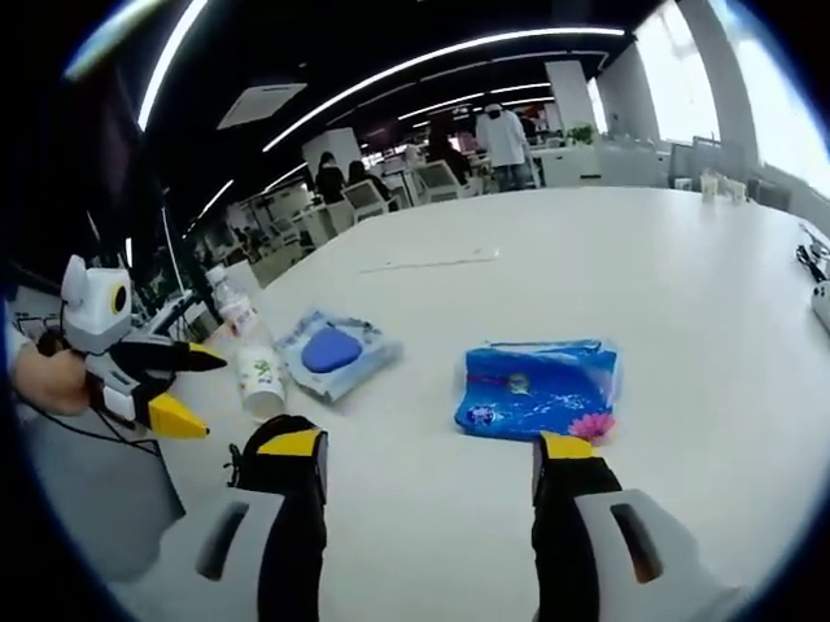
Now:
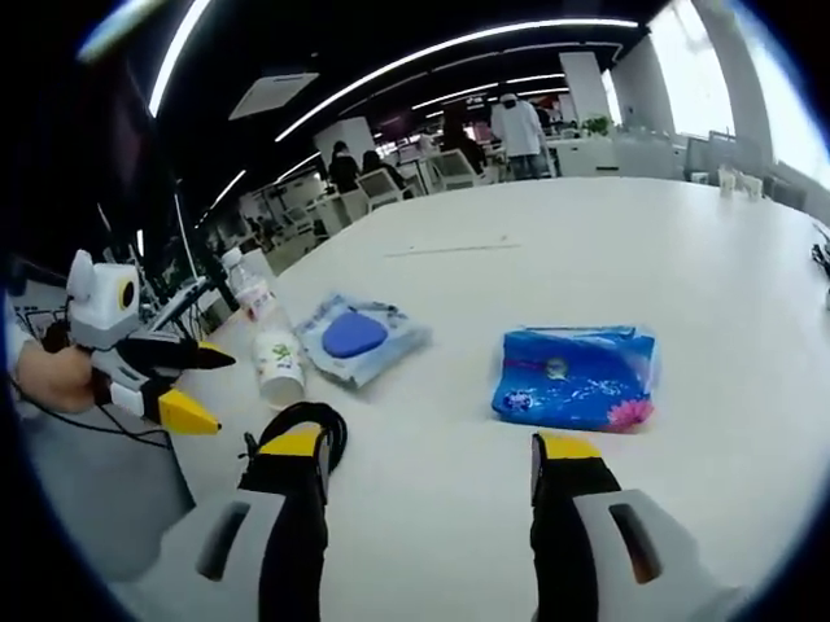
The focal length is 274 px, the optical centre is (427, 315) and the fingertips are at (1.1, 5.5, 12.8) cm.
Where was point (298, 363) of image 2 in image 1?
[279, 378]
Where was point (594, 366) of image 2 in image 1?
[557, 380]
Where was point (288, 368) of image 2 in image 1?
[269, 383]
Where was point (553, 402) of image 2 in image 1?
[514, 416]
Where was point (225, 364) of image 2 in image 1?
[216, 367]
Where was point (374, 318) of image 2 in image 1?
[350, 333]
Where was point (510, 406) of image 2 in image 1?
[473, 420]
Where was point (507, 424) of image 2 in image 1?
[470, 437]
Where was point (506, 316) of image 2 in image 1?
[475, 332]
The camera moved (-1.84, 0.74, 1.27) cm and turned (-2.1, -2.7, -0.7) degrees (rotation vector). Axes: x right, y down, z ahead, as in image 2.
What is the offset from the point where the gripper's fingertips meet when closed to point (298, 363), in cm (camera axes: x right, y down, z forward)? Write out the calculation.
Same point in image 1: (279, 378)
Lens distortion: too large to triangulate
Estimated depth ≈ 29.8 cm
Right of the camera ≈ -15.3 cm
Down from the camera ≈ 5.8 cm
From the fingertips = (right, down, depth) − fingertips = (-15.3, 5.8, 29.8) − (1.1, 5.5, 12.8) = (-16.4, 0.3, 17.0) cm
Between the fingers? no
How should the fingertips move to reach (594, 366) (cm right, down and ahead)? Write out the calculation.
Same point in image 1: (557, 380)
Lens distortion: too large to triangulate
Estimated depth ≈ 18.8 cm
Right of the camera ≈ 13.5 cm
Down from the camera ≈ 4.1 cm
From the fingertips = (right, down, depth) − fingertips = (13.5, 4.1, 18.8) − (1.1, 5.5, 12.8) = (12.4, -1.4, 6.0) cm
Between the fingers? no
